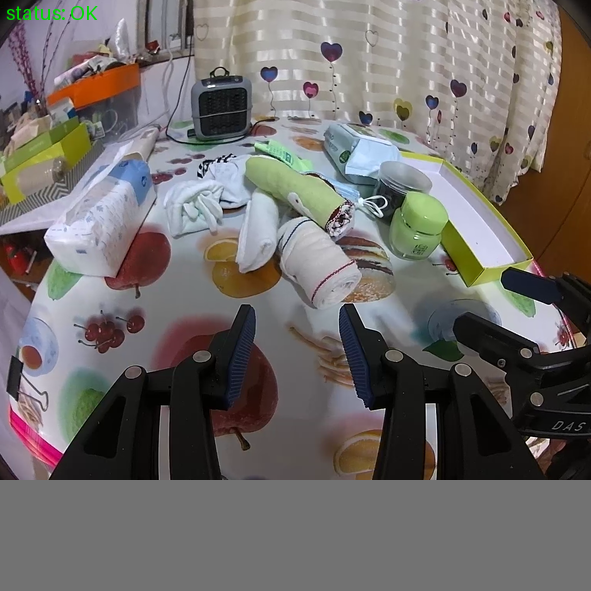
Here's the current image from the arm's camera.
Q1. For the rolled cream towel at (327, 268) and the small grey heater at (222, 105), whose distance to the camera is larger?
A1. small grey heater

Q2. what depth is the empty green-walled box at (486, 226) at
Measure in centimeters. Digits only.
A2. 31.0

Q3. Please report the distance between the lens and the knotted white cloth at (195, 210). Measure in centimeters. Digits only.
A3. 22.7

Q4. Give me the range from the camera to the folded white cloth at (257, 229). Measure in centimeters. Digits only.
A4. 20.6

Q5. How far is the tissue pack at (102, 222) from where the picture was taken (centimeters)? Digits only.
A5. 16.9

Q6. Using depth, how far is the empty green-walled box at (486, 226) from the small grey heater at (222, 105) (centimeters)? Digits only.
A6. 52.2

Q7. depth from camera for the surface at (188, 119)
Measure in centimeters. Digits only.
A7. 61.8

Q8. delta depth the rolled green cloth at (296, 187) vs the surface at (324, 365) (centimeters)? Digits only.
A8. 4.6

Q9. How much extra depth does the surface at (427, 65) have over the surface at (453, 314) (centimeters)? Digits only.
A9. 29.5

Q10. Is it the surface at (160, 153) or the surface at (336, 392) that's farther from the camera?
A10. surface at (160, 153)

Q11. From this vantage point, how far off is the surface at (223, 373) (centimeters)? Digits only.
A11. 6.8

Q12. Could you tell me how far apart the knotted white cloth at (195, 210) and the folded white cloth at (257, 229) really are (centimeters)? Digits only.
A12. 7.5

